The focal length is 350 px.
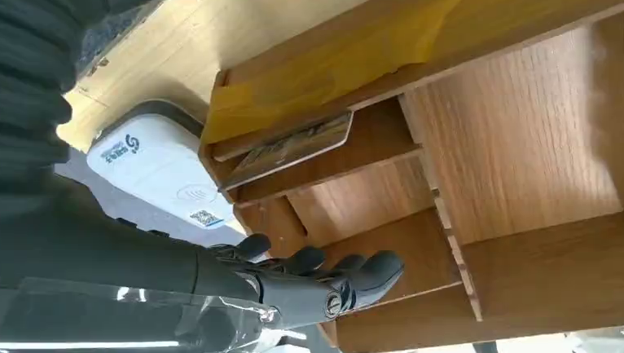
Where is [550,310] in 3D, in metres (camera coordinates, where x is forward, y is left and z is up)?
(0.194, -0.131, -0.073)

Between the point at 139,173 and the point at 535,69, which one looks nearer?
the point at 535,69

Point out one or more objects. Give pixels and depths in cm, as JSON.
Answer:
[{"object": "card", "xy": [287, 147], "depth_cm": 14.2}]

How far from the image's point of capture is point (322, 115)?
14.9 cm

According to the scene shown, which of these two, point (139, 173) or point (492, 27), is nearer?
point (492, 27)

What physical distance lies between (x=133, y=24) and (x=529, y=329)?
274mm

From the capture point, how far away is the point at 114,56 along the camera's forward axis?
20.5cm

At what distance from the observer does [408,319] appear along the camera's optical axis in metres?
0.230

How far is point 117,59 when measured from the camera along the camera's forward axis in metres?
0.206

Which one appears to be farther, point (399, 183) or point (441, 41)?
point (399, 183)

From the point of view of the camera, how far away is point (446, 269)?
0.653 feet

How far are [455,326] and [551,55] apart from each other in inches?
6.20

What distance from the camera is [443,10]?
148 mm

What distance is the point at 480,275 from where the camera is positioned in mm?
221

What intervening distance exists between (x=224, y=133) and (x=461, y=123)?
0.124m

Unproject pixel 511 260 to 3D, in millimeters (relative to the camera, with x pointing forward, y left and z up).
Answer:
(217, -123, -52)

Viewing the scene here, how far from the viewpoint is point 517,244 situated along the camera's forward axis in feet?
0.724

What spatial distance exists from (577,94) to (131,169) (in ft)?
0.879
